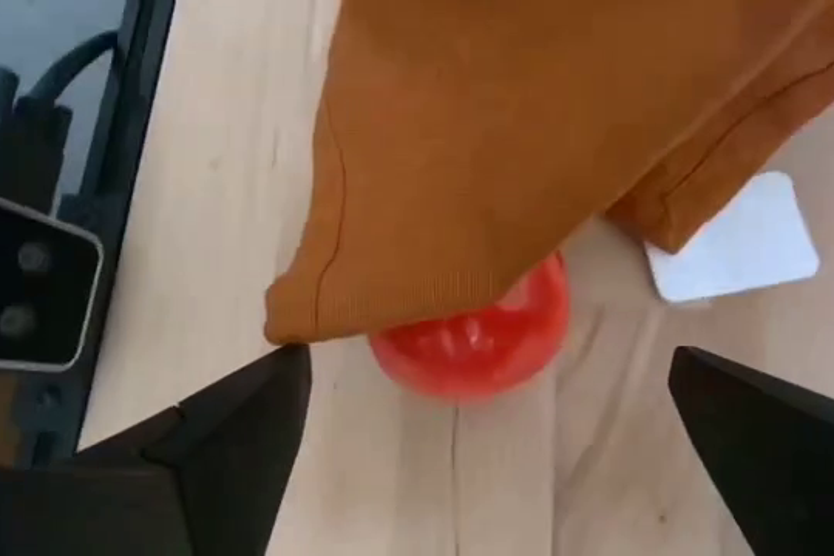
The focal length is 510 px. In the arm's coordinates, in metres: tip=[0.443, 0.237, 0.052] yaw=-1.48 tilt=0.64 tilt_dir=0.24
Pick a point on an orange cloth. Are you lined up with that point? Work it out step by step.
Orange cloth: at (570, 125)
Where the gripper would land if lowered straight down: (489, 369)
Gap right in the image: about 0.015 m
Gap up in the image: about 0.035 m
Image right, in the arm's axes = (cos(yaw), sin(yaw)) = (cos(-1.48), sin(-1.48)) = (0.091, -0.996)
Image up, in the arm's axes = (-sin(yaw), cos(yaw)) = (0.996, 0.091)
Move = gap right * image right + gap up * image up = 0.015 * (0.091, -0.996) + 0.035 * (0.996, 0.091) = (0.036, -0.012) m
Target = tip + move = (0.443, 0.237) + (0.036, -0.012) = (0.479, 0.225) m
Length of the move = sqrt(0.036^2 + (-0.012)^2) = 0.038 m
Lined up (within 0.02 m)? 0.038 >= 0.02, so no
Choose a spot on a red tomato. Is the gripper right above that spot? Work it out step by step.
Red tomato: at (476, 340)
Where the gripper would land if lowered straight down: (489, 369)
Gap right in the image: about -0.003 m
Gap up in the image: about 0.005 m
Image right, in the arm's axes = (cos(yaw), sin(yaw)) = (cos(-1.48), sin(-1.48)) = (0.091, -0.996)
Image up, in the arm's axes = (-sin(yaw), cos(yaw)) = (0.996, 0.091)
Move = gap right * image right + gap up * image up = -0.003 * (0.091, -0.996) + 0.005 * (0.996, 0.091) = (0.005, 0.003) m
Target = tip + move = (0.443, 0.237) + (0.005, 0.003) = (0.448, 0.240) m
Length of the move = sqrt(0.005^2 + 0.003^2) = 0.006 m
Lined up (within 0.02 m)? 0.006 < 0.02, so yes
